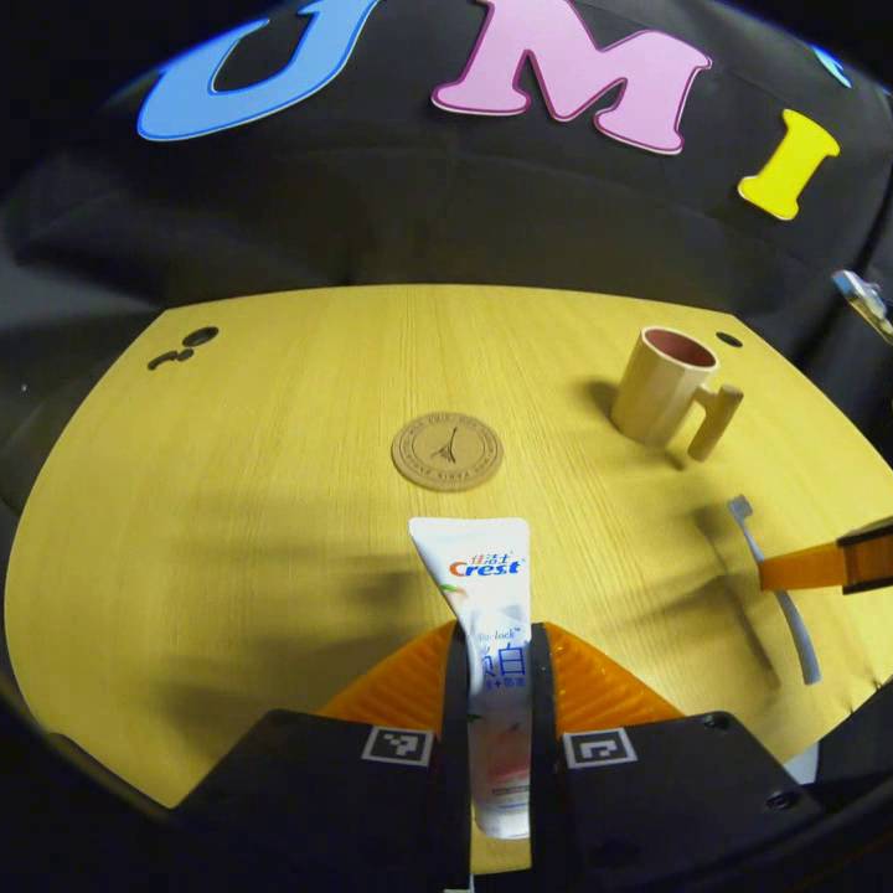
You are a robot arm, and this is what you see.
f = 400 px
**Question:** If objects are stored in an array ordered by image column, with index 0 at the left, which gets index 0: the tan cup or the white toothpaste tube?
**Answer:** the white toothpaste tube

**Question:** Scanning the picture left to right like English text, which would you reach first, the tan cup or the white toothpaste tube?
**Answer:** the white toothpaste tube

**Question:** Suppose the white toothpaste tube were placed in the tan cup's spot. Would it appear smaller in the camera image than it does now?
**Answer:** yes

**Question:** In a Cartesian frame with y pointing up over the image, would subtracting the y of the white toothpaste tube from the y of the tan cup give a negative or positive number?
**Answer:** positive

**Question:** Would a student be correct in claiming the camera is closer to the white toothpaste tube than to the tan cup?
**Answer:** yes

